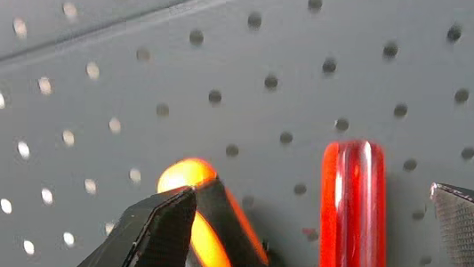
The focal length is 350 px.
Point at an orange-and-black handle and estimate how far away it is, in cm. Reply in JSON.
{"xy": [228, 257], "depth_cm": 12.7}
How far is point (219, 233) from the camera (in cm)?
12.6
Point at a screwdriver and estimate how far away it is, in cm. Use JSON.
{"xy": [352, 208], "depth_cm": 13.0}
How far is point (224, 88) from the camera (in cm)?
16.4
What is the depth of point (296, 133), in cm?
16.8
